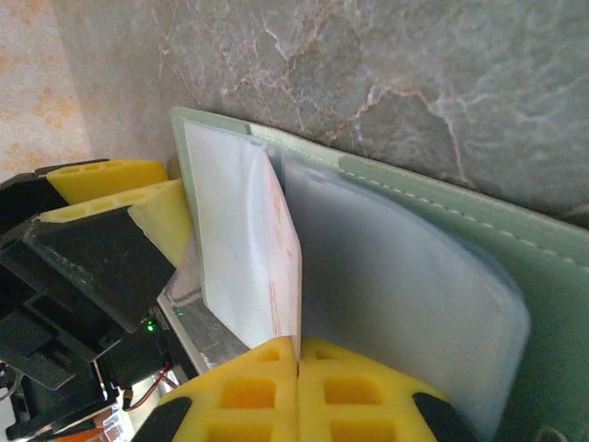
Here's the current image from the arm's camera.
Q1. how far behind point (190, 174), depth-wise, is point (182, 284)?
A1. 0.121 m

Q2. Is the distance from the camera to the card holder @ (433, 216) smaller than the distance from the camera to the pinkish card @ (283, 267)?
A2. yes

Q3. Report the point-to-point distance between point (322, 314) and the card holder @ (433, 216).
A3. 0.050 m

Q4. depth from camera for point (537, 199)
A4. 0.052 m

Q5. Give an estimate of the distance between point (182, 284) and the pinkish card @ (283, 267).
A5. 0.204 m

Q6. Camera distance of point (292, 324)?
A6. 0.091 m

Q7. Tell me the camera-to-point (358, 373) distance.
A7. 0.071 m

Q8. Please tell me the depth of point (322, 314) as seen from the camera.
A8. 0.104 m

